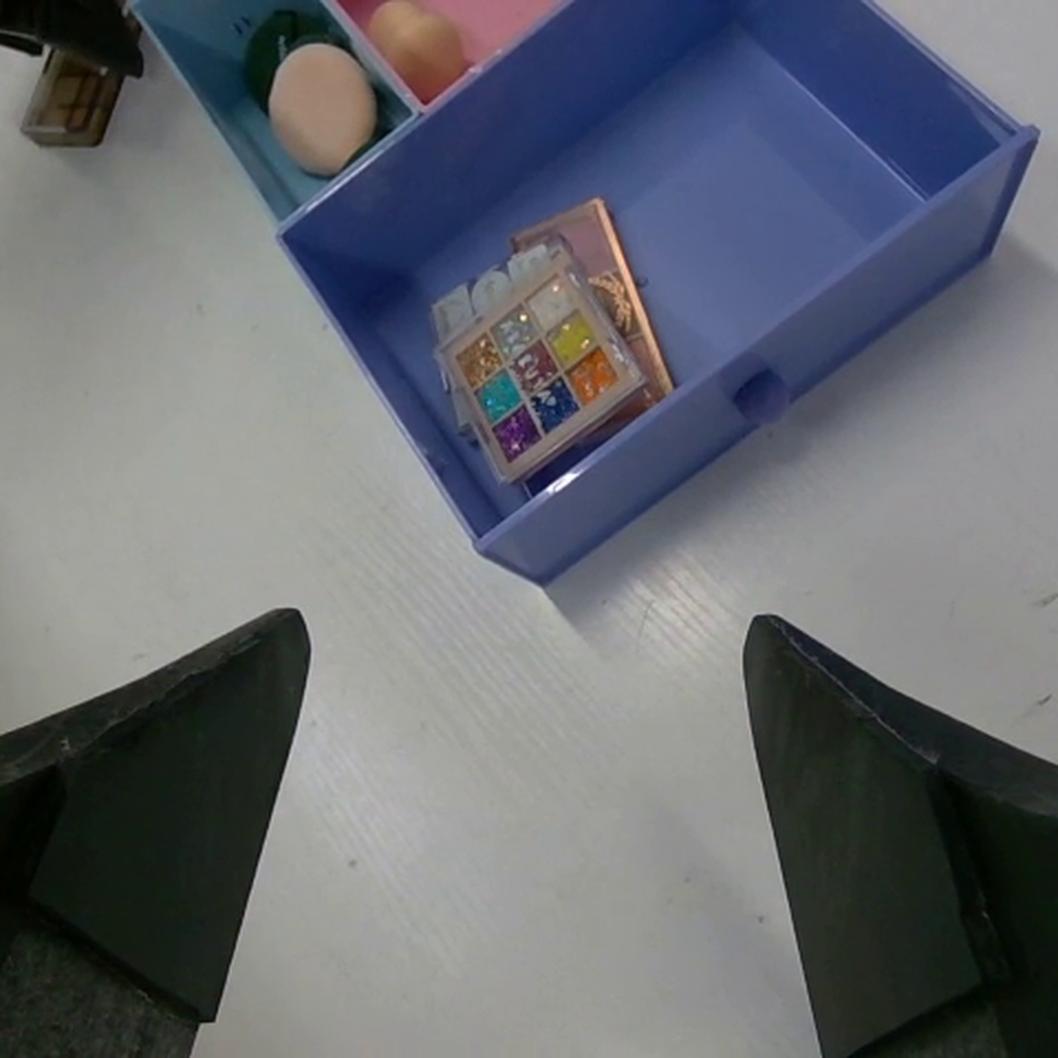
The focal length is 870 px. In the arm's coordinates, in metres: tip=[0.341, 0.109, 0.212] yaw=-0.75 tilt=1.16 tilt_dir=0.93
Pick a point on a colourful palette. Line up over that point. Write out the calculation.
Colourful palette: at (536, 362)
Going straight down, the gripper lands at: (673, 709)
Error right in the image ~ -0.045 m
Error up in the image ~ 0.134 m
Image right, in the arm's axes = (cos(yaw), sin(yaw)) = (cos(-0.75), sin(-0.75)) = (0.732, -0.682)
Image up, in the arm's axes = (-sin(yaw), cos(yaw)) = (0.682, 0.732)
Move = error right * image right + error up * image up = -0.045 * (0.732, -0.682) + 0.134 * (0.682, 0.732) = (0.058, 0.129) m
Goal = tip + move = (0.341, 0.109) + (0.058, 0.129) = (0.399, 0.238) m
Distance to move = sqrt(0.058**2 + 0.129**2) = 0.141 m
Lined up to begin with (within 0.02 m)? 0.141 >= 0.02, so no
